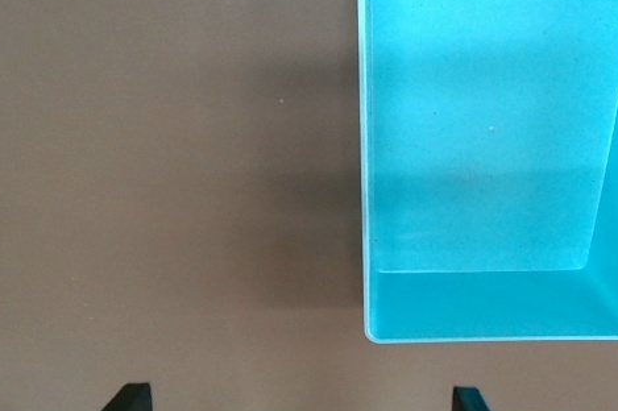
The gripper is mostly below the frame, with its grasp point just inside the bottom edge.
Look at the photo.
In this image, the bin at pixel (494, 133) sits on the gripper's right.
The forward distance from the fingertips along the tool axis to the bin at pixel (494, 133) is 31.2 cm.
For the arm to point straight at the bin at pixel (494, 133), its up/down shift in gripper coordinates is 9.8 cm up.
